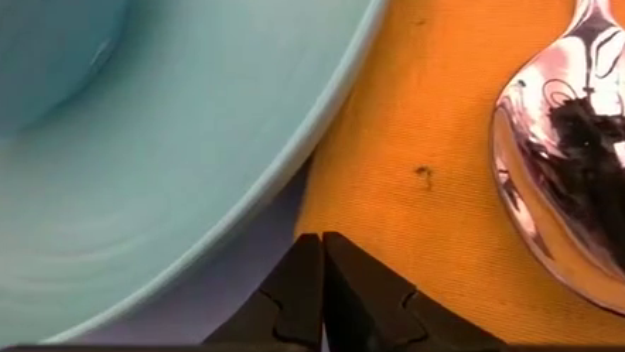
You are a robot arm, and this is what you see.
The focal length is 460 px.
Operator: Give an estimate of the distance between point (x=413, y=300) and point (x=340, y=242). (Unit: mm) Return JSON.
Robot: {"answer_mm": 29}
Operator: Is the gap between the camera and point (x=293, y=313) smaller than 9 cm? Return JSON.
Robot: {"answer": true}
